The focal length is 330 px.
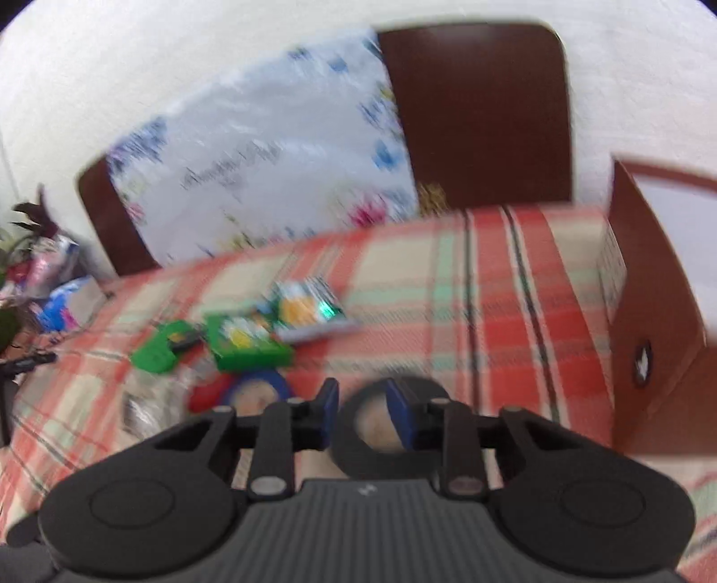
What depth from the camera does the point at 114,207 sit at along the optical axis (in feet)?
1.470

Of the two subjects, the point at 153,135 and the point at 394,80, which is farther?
the point at 153,135

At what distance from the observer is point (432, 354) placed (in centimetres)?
22.5

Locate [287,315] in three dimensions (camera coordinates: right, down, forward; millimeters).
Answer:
(-59, 3, 249)

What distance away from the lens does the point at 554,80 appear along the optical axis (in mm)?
249

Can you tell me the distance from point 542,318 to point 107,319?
0.572m

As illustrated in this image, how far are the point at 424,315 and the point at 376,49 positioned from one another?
11.05 inches

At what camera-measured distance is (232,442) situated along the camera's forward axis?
0.079m

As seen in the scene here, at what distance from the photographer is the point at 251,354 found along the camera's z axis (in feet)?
0.748

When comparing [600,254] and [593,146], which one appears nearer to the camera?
[600,254]

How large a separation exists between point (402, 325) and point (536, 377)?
10.8cm

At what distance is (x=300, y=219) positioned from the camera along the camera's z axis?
418 millimetres

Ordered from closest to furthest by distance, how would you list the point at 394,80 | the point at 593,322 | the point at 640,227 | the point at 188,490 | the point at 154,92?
the point at 188,490
the point at 640,227
the point at 593,322
the point at 394,80
the point at 154,92

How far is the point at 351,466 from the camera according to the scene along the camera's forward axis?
0.170 m

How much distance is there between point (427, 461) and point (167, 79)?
0.532m

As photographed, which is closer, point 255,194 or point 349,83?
point 349,83

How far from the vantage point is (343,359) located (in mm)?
243

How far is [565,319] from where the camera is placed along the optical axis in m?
0.214

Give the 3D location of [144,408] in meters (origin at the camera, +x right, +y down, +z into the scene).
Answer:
(-0.163, 0.072, 0.200)

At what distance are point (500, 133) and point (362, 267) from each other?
8.47 inches

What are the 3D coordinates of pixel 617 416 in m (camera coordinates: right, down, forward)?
(0.146, 0.061, 0.145)

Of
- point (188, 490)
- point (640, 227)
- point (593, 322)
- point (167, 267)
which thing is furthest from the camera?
point (167, 267)

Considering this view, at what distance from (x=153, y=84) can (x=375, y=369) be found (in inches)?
19.42
